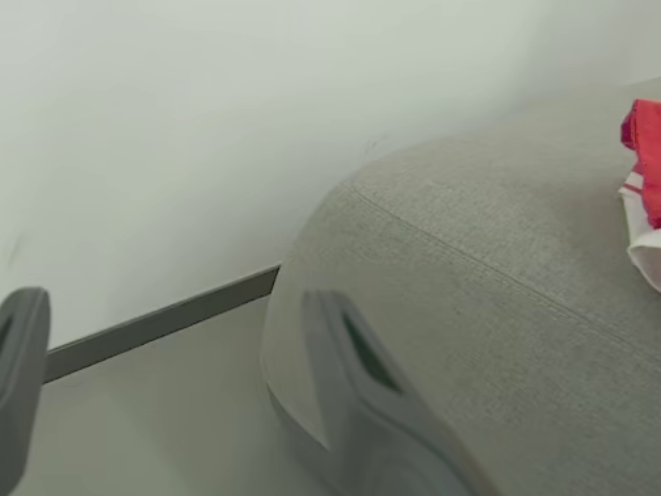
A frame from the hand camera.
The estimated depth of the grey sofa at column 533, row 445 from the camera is 44.4 cm.
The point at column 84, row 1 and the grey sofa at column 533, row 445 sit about 50.9 cm from each other.
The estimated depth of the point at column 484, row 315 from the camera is 46.2 cm.
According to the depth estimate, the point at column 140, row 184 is 69.2 cm from the camera.
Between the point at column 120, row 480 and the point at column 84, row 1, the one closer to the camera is the point at column 84, row 1.
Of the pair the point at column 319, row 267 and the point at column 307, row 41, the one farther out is the point at column 307, row 41.
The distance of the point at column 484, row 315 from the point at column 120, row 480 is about 41.9 cm.
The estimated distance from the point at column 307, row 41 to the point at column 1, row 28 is 37.5 cm.
